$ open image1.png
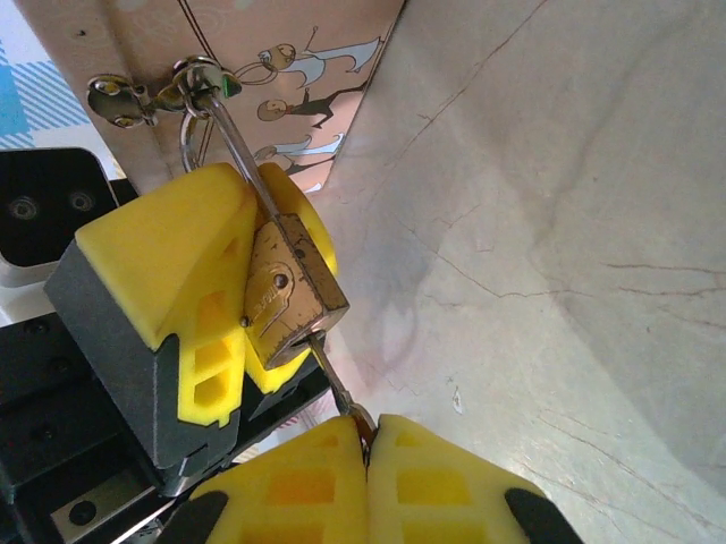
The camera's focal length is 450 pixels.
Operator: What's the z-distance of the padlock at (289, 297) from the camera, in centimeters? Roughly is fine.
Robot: roughly 10cm
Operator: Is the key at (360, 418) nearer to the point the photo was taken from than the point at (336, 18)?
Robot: yes
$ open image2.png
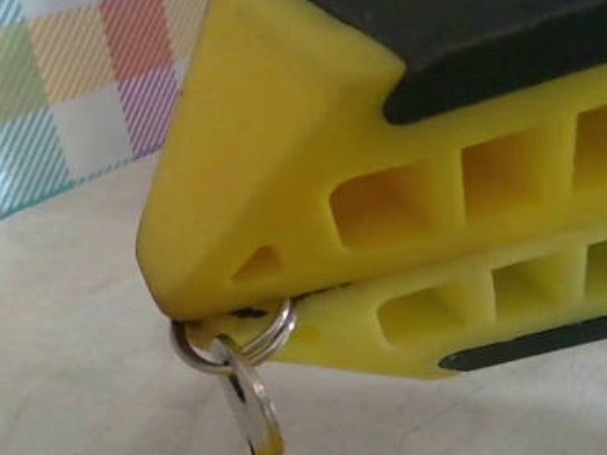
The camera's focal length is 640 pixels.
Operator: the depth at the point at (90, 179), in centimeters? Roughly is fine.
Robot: roughly 73cm
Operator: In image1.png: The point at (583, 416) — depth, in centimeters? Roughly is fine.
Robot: roughly 10cm
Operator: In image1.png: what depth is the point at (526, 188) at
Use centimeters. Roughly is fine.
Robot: roughly 9cm
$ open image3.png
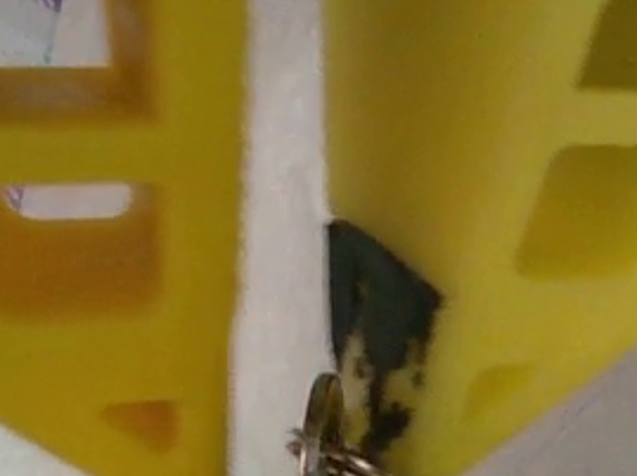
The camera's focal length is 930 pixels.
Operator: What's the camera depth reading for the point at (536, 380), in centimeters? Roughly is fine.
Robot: roughly 7cm
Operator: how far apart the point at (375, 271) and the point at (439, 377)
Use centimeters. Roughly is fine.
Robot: roughly 1cm
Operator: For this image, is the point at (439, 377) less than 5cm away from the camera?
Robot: no
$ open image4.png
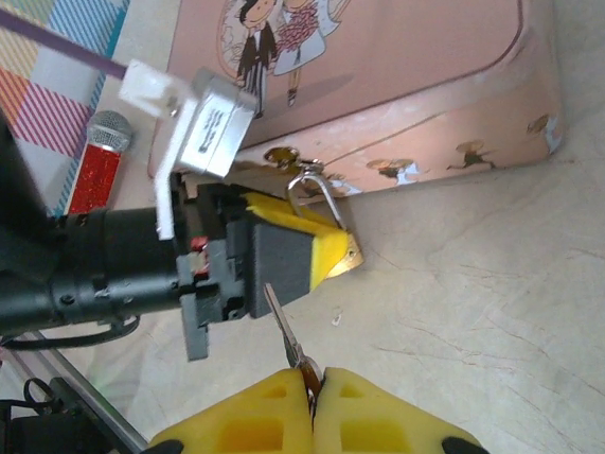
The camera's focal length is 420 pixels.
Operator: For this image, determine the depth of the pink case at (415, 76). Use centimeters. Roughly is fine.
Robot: roughly 17cm
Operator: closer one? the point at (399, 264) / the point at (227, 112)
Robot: the point at (227, 112)
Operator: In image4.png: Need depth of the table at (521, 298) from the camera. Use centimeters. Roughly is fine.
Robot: roughly 21cm
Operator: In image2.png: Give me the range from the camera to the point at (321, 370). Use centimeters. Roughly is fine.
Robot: roughly 41cm
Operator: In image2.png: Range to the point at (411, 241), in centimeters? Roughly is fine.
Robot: roughly 7cm
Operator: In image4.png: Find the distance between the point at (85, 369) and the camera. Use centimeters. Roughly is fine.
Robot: roughly 47cm
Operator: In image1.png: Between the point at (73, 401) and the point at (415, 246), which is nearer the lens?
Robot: the point at (73, 401)
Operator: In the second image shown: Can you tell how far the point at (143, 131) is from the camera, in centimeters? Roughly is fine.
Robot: roughly 78cm
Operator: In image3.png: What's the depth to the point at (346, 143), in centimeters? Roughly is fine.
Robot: roughly 8cm
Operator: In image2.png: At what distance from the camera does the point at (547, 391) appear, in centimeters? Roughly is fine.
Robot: roughly 38cm
